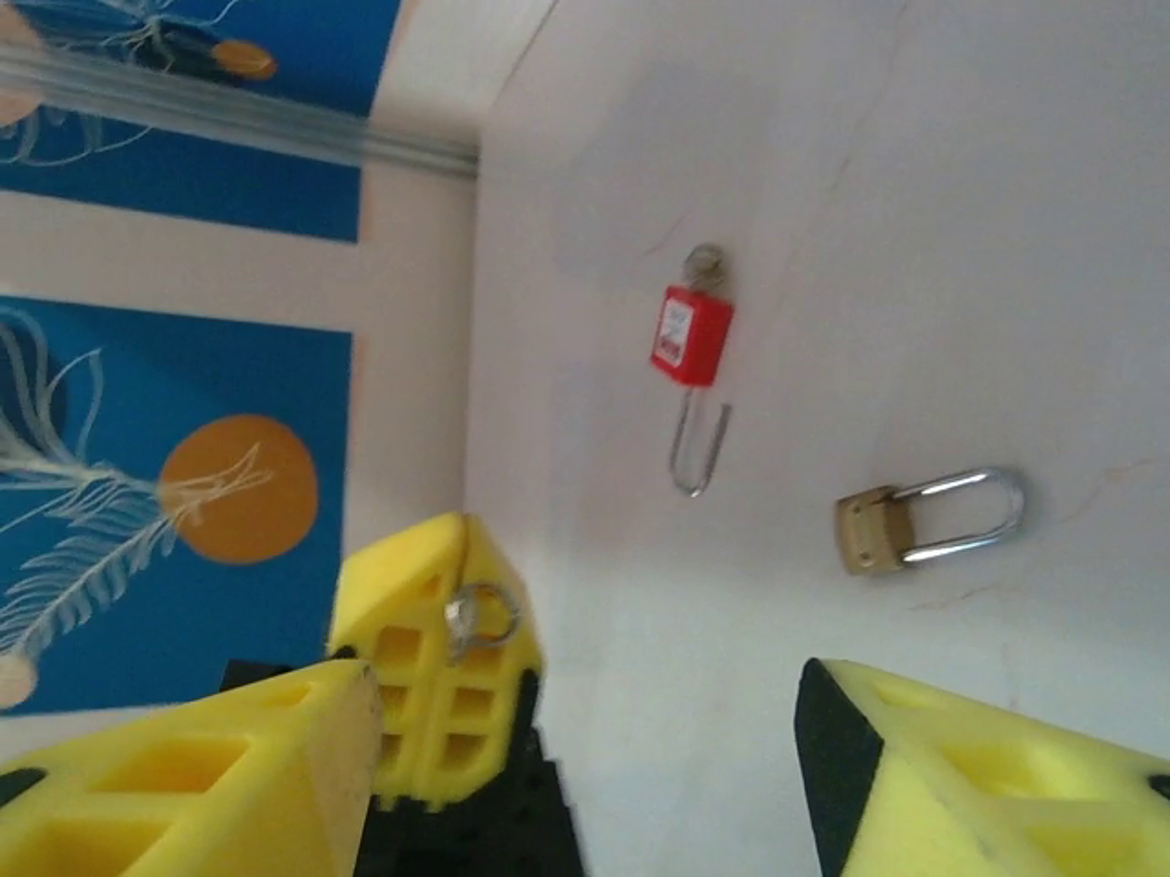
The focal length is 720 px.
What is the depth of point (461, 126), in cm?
85.9
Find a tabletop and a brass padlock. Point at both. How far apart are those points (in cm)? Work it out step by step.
Tabletop: at (914, 220), depth ≈ 26.4 cm
Brass padlock: at (874, 532), depth ≈ 25.7 cm
Gap across the image ≈ 11.6 cm
Depth gap = 26.4 − 25.7 = 0.7 cm
Straight-line distance = √(gap across the image² + depth gap²) = √(11.6² + 0.7²) = 11.6 cm
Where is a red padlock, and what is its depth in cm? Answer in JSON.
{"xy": [691, 338], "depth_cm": 36.5}
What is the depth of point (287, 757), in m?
0.067
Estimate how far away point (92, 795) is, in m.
0.060
